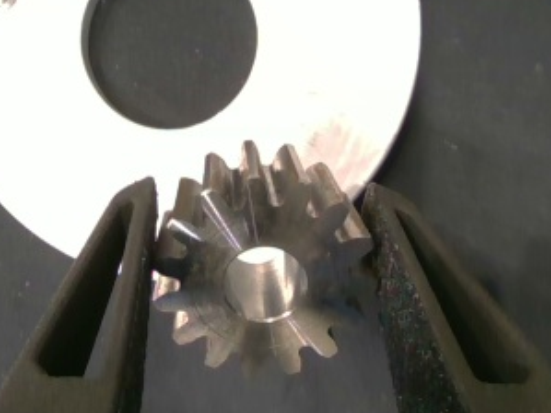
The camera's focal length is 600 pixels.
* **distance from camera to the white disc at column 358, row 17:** 165 millimetres
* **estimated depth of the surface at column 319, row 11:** 165 millimetres
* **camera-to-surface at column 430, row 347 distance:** 88 millimetres
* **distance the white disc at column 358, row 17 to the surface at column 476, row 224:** 69 millimetres
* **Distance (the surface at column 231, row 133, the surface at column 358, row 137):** 35 millimetres
